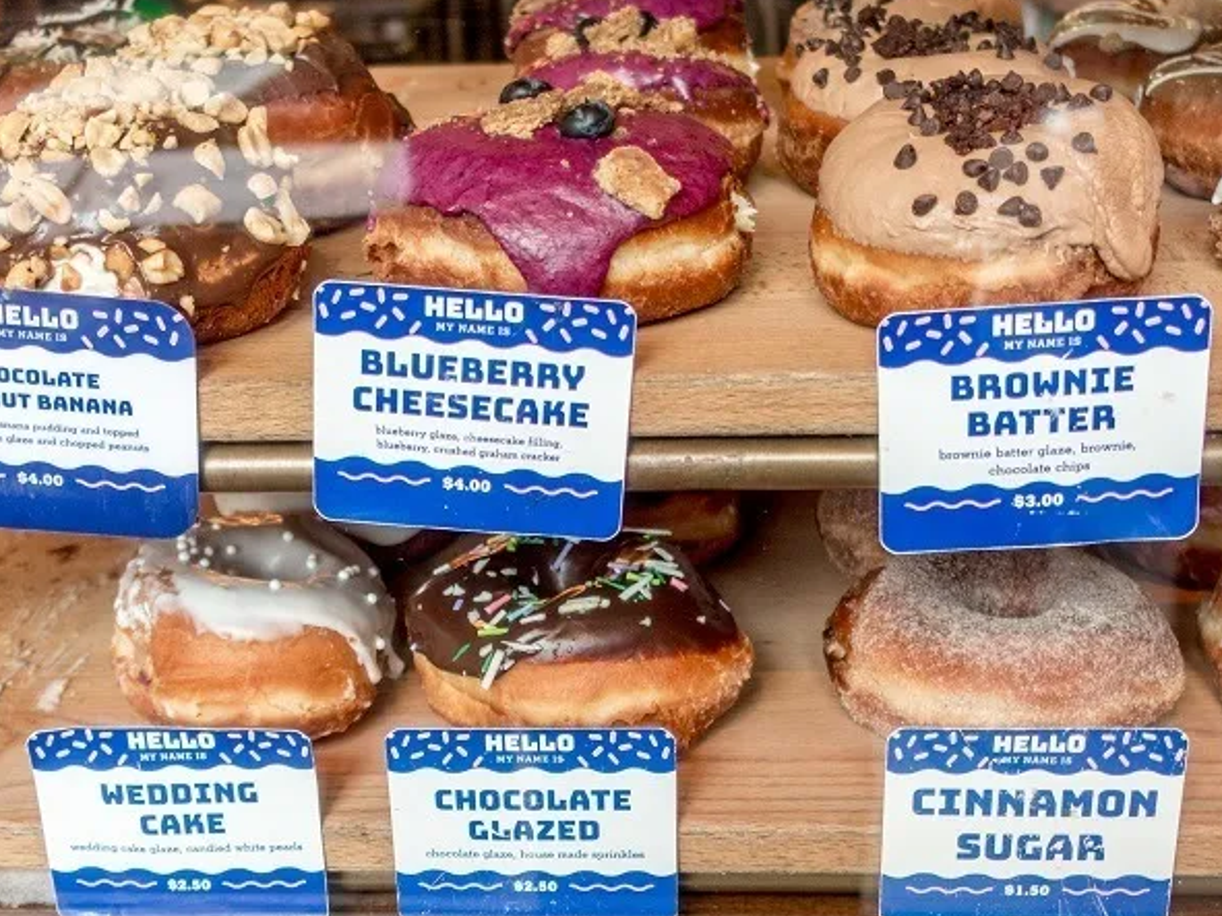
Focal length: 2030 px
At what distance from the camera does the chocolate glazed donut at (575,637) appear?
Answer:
54.1 cm.
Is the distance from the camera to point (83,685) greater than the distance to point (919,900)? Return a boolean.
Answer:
True
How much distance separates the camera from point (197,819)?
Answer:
51.5 cm.
